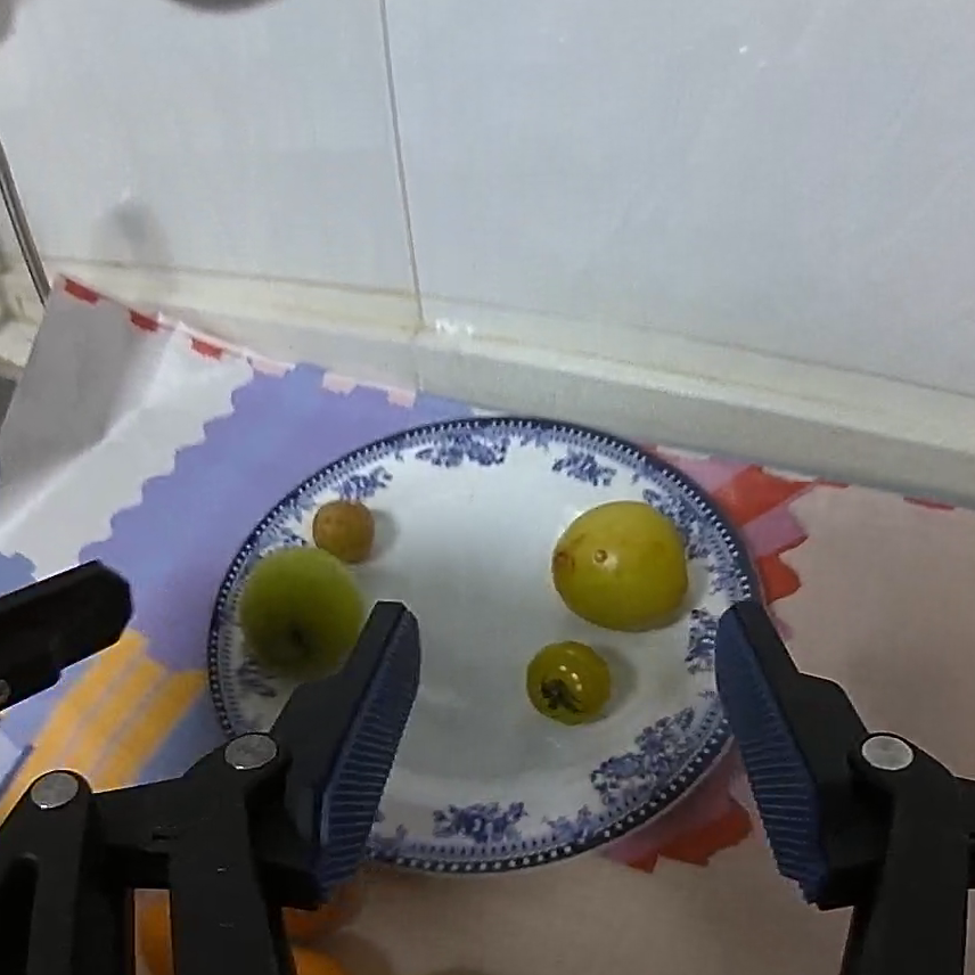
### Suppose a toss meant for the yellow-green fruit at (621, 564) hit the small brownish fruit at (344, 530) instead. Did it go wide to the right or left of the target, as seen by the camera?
Left.

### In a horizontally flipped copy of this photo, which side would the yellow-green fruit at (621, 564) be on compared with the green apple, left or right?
Left.

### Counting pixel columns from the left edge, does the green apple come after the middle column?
No.

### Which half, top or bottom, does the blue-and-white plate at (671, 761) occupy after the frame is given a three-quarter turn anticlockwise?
Bottom.

